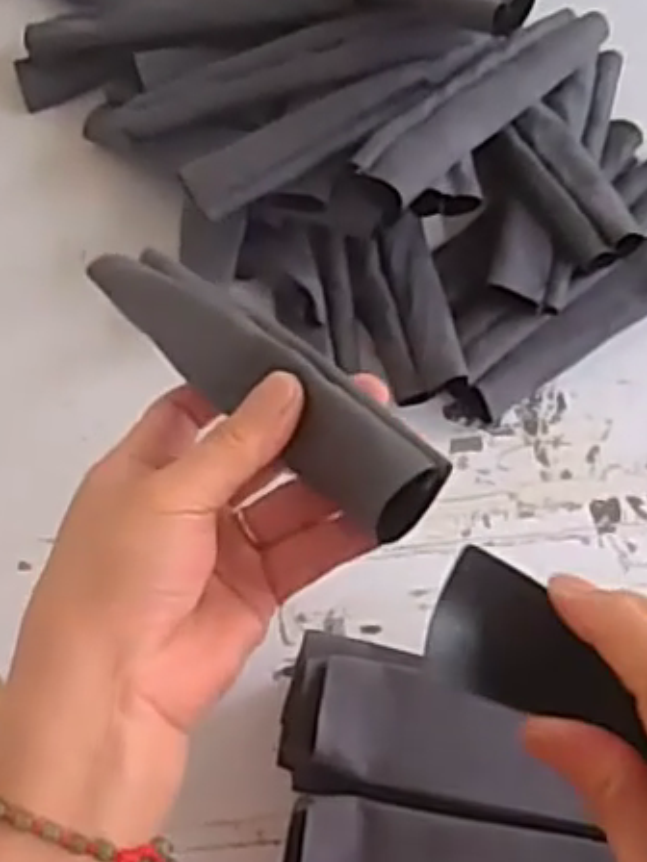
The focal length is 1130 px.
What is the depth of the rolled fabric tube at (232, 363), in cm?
40.3
